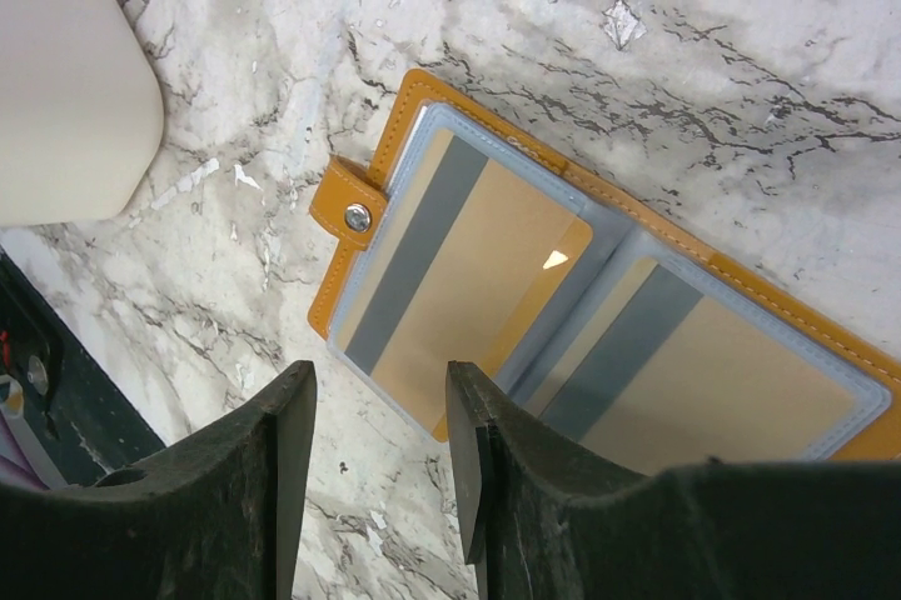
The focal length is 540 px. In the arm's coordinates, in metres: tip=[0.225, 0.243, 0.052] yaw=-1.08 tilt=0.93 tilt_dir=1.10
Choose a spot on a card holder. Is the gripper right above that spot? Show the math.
Card holder: at (872, 419)
Where the gripper would land: (435, 351)
Offset right in the picture ≈ 0.107 m
Offset up in the picture ≈ -0.002 m
Picture right, in the arm's axes = (cos(yaw), sin(yaw)) = (cos(-1.08), sin(-1.08)) = (0.471, -0.882)
Picture up, in the arm's axes = (-sin(yaw), cos(yaw)) = (0.882, 0.471)
Move = offset right × picture right + offset up × picture up = 0.107 × (0.471, -0.882) + (-0.002) × (0.882, 0.471) = (0.049, -0.095) m
New position = tip + move = (0.225, 0.243) + (0.049, -0.095) = (0.274, 0.148) m
Length of the move = √(0.049² + (-0.095)²) = 0.107 m
Lined up (within 0.02 m)? 0.107 ≥ 0.02, so no
